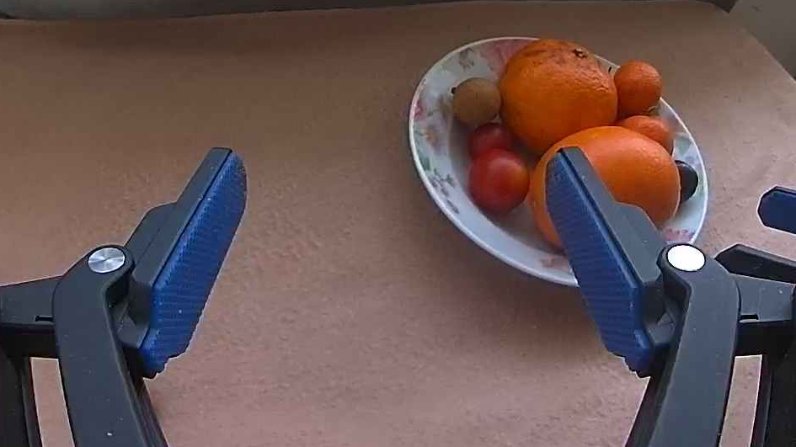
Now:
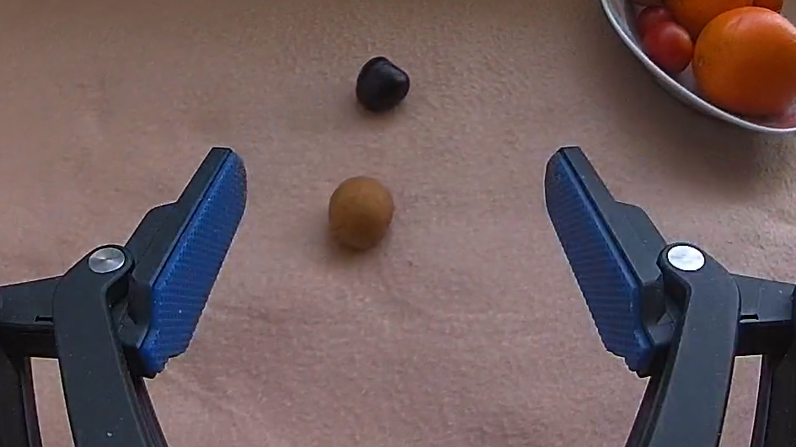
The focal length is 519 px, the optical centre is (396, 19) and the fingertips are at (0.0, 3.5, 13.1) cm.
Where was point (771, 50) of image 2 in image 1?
[630, 180]
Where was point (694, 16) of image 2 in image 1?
[537, 135]
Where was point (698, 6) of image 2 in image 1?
[541, 124]
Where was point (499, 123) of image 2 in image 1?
[279, 298]
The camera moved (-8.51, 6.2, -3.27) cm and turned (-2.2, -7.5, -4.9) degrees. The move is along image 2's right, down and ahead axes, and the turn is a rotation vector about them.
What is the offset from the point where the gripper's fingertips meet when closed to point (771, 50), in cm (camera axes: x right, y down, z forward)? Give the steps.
In image 1: (630, 180)
Lens distortion: too large to triangulate
Depth by eye ≈ 23.1 cm
Right of the camera ≈ 20.7 cm
Down from the camera ≈ 1.7 cm
From the fingertips = (right, down, depth) - fingertips = (20.7, 1.7, 23.1) - (0.0, 3.5, 13.1) = (20.7, -1.8, 10.0) cm
Between the fingers? no
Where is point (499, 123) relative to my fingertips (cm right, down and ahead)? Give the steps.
In image 1: (279, 298)
Lens distortion: too large to triangulate
Depth by eye ≈ 24.4 cm
Right of the camera ≈ 5.0 cm
Down from the camera ≈ 5.0 cm
From the fingertips = (right, down, depth) - fingertips = (5.0, 5.0, 24.4) - (0.0, 3.5, 13.1) = (5.0, 1.5, 11.3) cm
Between the fingers? no
